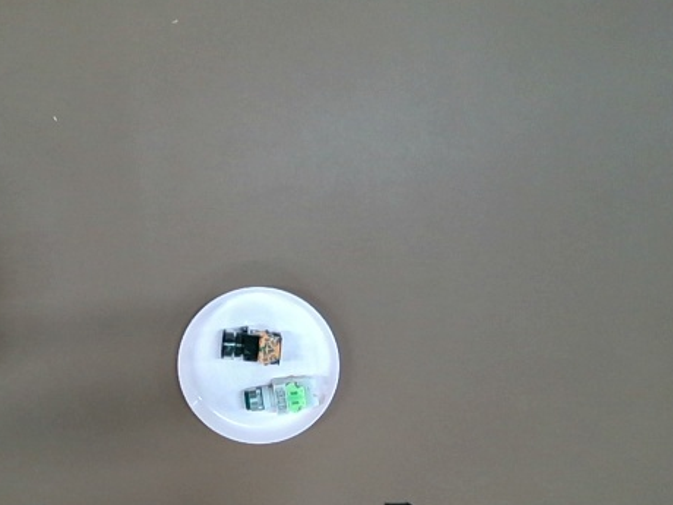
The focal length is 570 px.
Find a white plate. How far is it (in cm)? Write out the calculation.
Position in the image: (215, 395)
Opposite edges: (177, 365), (340, 365)
Apparent size = 340 − 177 = 163 px
Real size ≈ 18.7 cm
Distance = focal length × real size ÷ apparent size = 570 × 18.7 ÷ 163 = 65.4 cm
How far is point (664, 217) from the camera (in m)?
0.625
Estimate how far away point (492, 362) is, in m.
0.658
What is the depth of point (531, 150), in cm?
61.6
